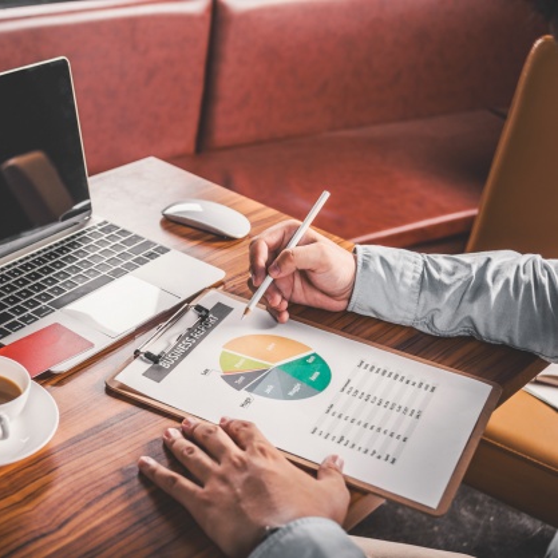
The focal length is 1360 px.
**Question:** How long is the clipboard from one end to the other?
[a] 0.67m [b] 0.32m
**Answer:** [b] 0.32m

